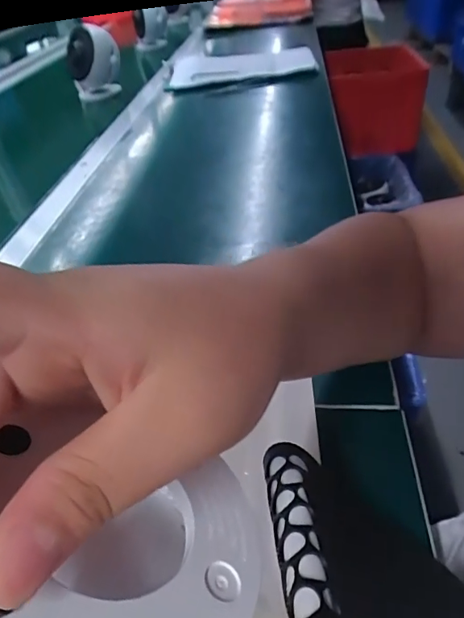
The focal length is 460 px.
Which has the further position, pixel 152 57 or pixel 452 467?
pixel 152 57

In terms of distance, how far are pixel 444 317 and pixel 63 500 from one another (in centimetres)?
23.2

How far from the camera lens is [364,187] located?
1777mm

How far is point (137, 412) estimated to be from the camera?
0.108m

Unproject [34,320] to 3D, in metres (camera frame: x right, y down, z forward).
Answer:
(-0.042, 0.002, 0.099)

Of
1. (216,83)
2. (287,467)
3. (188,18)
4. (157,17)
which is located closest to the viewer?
(287,467)

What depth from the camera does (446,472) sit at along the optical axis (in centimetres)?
98.7

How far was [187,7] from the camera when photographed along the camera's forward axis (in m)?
1.607

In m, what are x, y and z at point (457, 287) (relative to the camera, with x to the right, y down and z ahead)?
(0.126, -0.012, 0.257)

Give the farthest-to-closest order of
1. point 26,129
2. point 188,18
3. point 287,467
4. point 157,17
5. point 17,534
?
point 188,18 > point 157,17 > point 26,129 > point 287,467 > point 17,534

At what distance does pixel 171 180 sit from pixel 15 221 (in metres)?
0.897

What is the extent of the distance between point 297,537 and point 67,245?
41.5 cm

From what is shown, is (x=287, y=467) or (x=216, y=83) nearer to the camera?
(x=287, y=467)

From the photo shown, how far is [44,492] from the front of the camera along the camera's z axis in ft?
0.329

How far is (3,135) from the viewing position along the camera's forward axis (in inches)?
44.07

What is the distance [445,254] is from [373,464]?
0.129m

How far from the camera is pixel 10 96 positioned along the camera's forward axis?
1042mm

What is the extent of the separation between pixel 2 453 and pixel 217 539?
0.220ft

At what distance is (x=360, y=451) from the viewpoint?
0.283 metres

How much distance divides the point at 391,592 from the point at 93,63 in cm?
100.2

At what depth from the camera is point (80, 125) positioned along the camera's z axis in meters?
1.025

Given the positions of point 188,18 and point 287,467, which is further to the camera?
point 188,18

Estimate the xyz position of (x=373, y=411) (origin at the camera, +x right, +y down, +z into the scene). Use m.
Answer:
(0.092, 0.067, 0.301)
